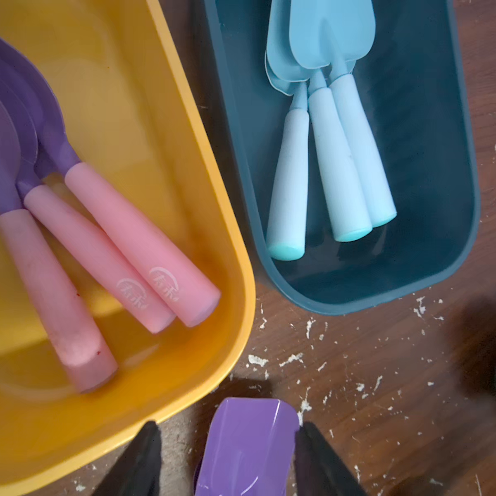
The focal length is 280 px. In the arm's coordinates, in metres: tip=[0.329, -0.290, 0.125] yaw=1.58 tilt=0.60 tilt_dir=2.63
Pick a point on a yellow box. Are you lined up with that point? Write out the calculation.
Yellow box: at (237, 258)
Going straight down, the gripper lands at: (195, 371)
Error right in the image ≈ 0.019 m
Error up in the image ≈ 0.052 m
Image right, in the arm's axes = (cos(yaw), sin(yaw)) = (cos(1.58), sin(1.58)) = (-0.009, 1.000)
Image up, in the arm's axes = (-sin(yaw), cos(yaw)) = (-1.000, -0.009)
Move = error right · image right + error up · image up = 0.019 · (-0.009, 1.000) + 0.052 · (-1.000, -0.009) = (-0.052, 0.019) m
Target = tip + move = (0.329, -0.290) + (-0.052, 0.019) = (0.277, -0.271) m
Length of the move = √((-0.052)² + 0.019²) = 0.055 m
Lined up (within 0.02 m)? 0.055 ≥ 0.02, so no
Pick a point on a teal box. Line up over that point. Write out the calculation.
Teal box: at (429, 172)
Going straight down, the gripper lands at: (195, 371)
Error right in the image ≈ 0.185 m
Error up in the image ≈ 0.116 m
Image right, in the arm's axes = (cos(yaw), sin(yaw)) = (cos(1.58), sin(1.58)) = (-0.009, 1.000)
Image up, in the arm's axes = (-sin(yaw), cos(yaw)) = (-1.000, -0.009)
Move = error right · image right + error up · image up = 0.185 · (-0.009, 1.000) + 0.116 · (-1.000, -0.009) = (-0.118, 0.184) m
Target = tip + move = (0.329, -0.290) + (-0.118, 0.184) = (0.211, -0.106) m
Length of the move = √((-0.118)² + 0.184²) = 0.219 m
Lined up to begin with (within 0.02 m)? 0.219 ≥ 0.02, so no
